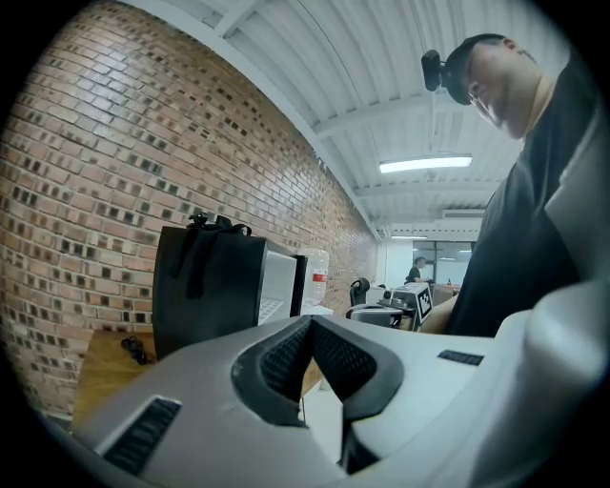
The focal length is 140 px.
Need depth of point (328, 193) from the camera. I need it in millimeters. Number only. 1880
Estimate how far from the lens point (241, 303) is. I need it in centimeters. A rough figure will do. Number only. 27
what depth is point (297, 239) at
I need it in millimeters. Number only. 1363
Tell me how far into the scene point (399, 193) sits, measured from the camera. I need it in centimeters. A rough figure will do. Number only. 250
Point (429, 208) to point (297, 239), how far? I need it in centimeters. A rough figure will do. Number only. 367
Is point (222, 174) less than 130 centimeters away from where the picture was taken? Yes
